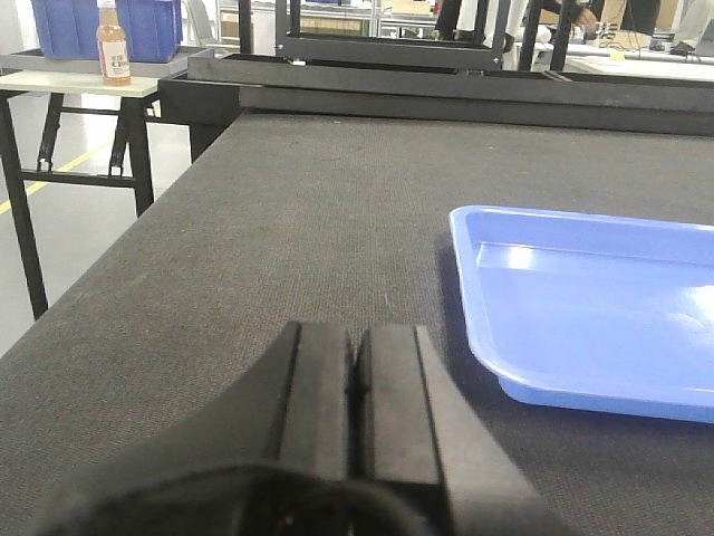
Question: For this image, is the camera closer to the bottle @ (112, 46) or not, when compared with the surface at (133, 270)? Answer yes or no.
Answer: no

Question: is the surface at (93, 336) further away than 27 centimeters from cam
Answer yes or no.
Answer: yes

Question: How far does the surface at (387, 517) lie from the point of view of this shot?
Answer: approx. 6.4 centimeters

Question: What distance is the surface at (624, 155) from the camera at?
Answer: approx. 82.7 centimeters

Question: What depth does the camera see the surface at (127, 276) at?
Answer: approx. 42.9 centimeters

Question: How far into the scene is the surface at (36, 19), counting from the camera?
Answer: approx. 127.8 centimeters

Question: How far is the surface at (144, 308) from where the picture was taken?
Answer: approx. 38.6 centimeters

